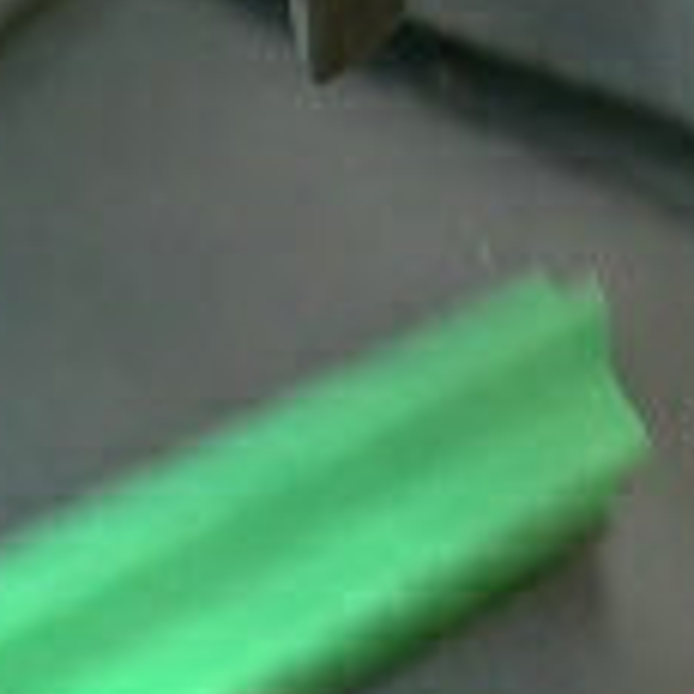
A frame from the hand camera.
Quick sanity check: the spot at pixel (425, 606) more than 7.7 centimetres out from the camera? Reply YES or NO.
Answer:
YES
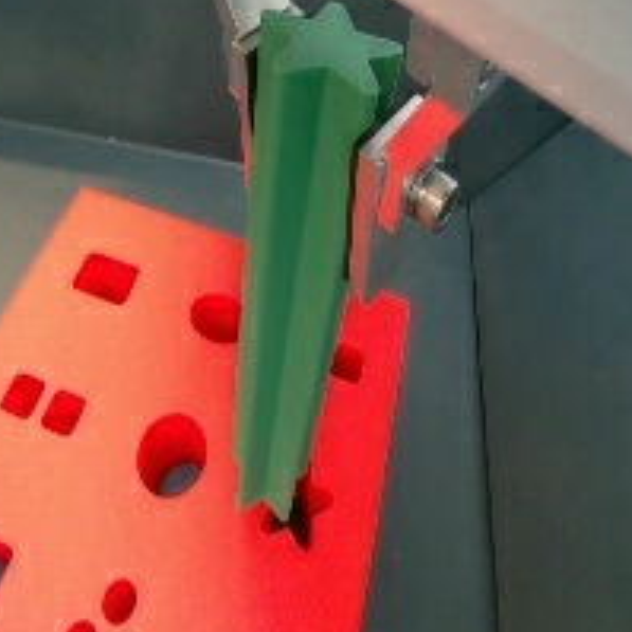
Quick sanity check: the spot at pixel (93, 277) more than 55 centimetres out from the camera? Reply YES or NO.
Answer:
NO
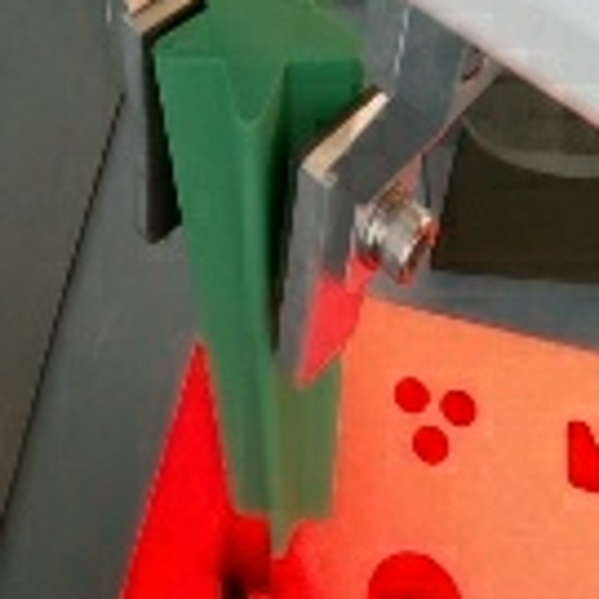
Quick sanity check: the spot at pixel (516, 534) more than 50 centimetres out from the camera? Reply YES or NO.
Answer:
NO
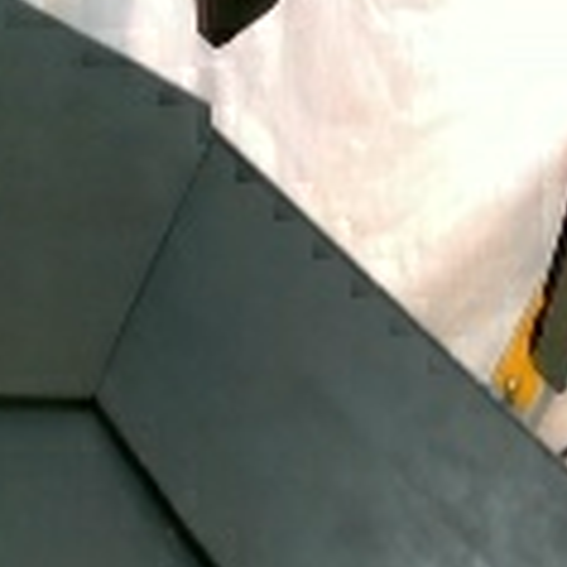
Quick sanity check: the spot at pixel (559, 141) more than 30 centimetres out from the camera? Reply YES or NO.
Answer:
YES
